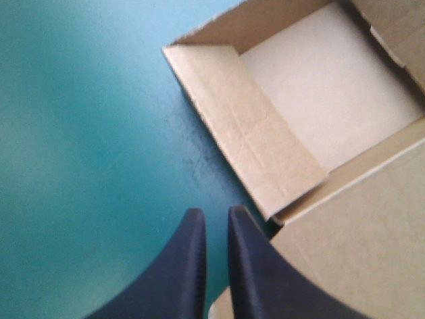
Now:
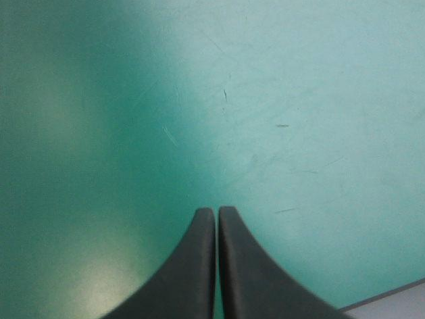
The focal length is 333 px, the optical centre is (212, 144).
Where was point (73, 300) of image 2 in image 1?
out of view
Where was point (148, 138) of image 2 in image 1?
out of view
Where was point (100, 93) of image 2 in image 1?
out of view
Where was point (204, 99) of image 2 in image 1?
out of view
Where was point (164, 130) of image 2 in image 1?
out of view
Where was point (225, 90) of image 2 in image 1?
out of view
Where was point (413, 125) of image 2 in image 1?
out of view
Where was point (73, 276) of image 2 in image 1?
out of view
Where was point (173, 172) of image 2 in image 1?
out of view
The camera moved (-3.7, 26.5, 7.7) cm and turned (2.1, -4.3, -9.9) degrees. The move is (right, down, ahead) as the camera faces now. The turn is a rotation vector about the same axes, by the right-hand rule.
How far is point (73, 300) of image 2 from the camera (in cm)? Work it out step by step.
Match in image 1: out of view, so can't triangulate
Depth ≈ 22.9 cm
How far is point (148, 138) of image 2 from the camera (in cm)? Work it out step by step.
Match in image 1: out of view, so can't triangulate
Depth ≈ 25.6 cm
